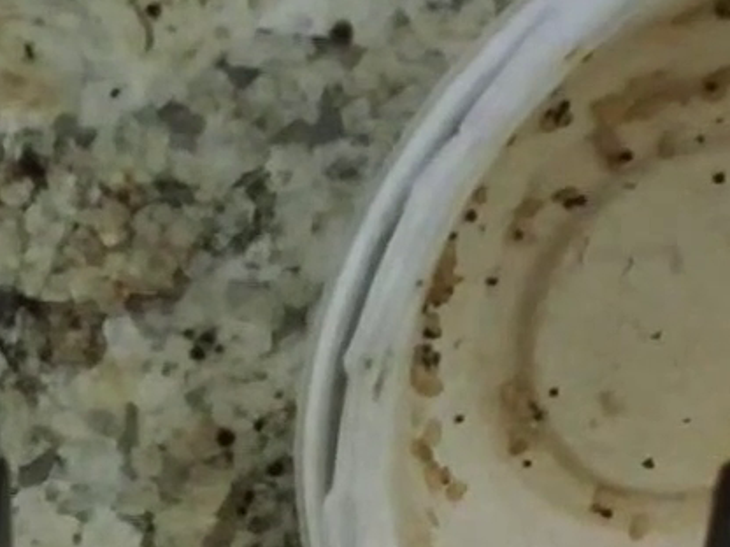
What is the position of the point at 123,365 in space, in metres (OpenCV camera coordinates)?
(-0.054, 0.020, 0.285)

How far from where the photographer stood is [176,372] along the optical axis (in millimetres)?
289

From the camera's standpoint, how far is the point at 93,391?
0.285 m

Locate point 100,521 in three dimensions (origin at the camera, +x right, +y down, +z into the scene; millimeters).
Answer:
(-62, 58, 295)

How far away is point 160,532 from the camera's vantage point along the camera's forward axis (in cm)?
29.9

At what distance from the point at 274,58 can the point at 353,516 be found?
9.8cm

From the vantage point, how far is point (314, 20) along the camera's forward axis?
275mm

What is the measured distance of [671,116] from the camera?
0.952 feet

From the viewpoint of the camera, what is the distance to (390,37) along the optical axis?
28.0cm

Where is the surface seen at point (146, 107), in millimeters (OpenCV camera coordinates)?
(-46, -35, 271)

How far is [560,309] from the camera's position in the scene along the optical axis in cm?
29.5

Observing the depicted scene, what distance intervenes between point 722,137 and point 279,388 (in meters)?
0.107

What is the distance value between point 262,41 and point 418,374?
7.6 cm

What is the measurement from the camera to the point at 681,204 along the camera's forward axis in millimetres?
296

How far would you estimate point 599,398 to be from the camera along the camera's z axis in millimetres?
304

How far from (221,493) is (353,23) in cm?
11.0

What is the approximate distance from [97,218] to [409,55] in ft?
0.243
